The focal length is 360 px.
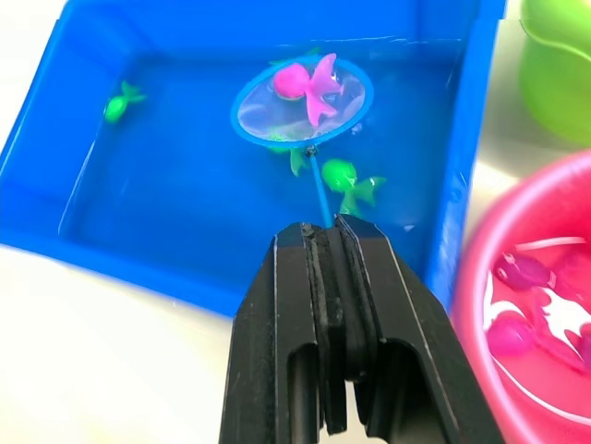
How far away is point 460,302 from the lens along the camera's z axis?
0.389 feet

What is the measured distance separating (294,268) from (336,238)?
0.053ft

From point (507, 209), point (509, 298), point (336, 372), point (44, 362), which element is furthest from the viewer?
point (44, 362)

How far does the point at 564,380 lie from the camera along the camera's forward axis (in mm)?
158

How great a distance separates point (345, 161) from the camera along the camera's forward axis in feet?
0.67

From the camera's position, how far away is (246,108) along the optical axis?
8.12 inches

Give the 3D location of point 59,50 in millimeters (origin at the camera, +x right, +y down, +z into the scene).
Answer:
(-159, -113, 240)

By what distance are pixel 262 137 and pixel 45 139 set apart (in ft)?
0.53

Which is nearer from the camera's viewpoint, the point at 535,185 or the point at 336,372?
the point at 336,372

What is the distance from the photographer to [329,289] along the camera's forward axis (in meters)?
0.07

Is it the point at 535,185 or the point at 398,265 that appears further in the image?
the point at 535,185

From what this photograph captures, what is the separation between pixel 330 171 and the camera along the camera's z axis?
197 mm

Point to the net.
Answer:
(301, 105)

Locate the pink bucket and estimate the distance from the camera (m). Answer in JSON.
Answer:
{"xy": [471, 305], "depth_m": 0.115}

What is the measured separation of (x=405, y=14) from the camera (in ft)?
0.64

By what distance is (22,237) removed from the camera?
8.19 inches

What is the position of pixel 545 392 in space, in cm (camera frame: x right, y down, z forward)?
(11.1, 7.7, 15.8)

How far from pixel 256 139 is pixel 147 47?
6.37 inches

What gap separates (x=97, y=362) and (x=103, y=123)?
0.582ft
